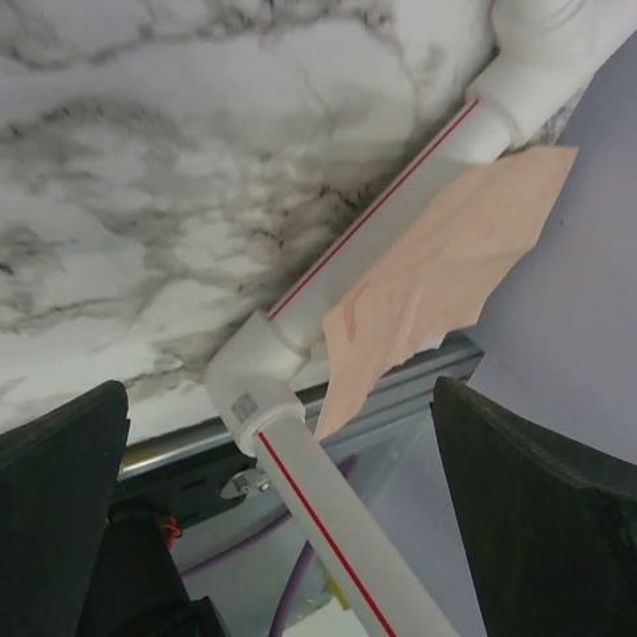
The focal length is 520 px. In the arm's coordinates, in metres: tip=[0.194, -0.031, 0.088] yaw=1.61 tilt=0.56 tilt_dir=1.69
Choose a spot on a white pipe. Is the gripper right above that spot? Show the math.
White pipe: pixel (385, 596)
Spot straight below the gripper: (173, 245)
Offset right in the picture ≈ 0.010 m
Offset up in the picture ≈ -0.074 m
Picture right, in the arm's axes = (cos(yaw), sin(yaw)) = (cos(1.61), sin(1.61)) = (-0.039, 0.999)
Picture up, in the arm's axes = (-sin(yaw), cos(yaw)) = (-0.999, -0.039)
Move = offset right · picture right + offset up · picture up = 0.010 · (-0.039, 0.999) + (-0.074) · (-0.999, -0.039) = (0.074, 0.013) m
Goal = tip + move = (0.194, -0.031) + (0.074, 0.013) = (0.268, -0.018) m
Length of the move = √(0.074² + 0.013²) = 0.075 m
Lined up (within 0.02 m)? 0.075 ≥ 0.02, so no
